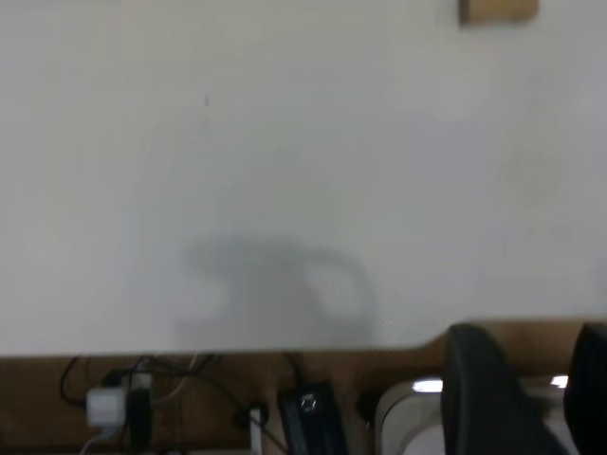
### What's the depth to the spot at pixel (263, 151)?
52.2 centimeters

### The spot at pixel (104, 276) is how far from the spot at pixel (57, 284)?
4.2 centimeters

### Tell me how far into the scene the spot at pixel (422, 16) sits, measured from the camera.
52.4 centimeters

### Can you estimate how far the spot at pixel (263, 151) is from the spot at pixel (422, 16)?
18.7 centimeters

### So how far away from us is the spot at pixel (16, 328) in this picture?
52.0 centimeters

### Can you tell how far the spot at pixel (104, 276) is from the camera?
52.0 centimeters

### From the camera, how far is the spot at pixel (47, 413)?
139.0 centimeters

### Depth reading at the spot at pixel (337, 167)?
52.1 centimeters

